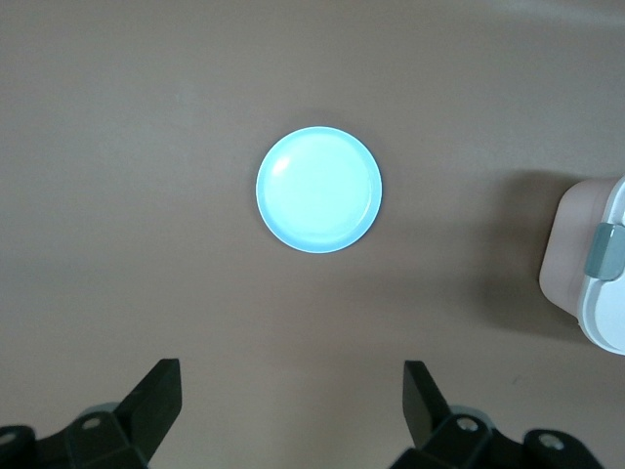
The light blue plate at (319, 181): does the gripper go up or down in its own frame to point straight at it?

Up.

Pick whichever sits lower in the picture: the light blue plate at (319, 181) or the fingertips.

The fingertips.

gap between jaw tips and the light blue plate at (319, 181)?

Around 0.435m.

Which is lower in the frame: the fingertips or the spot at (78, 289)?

The fingertips.

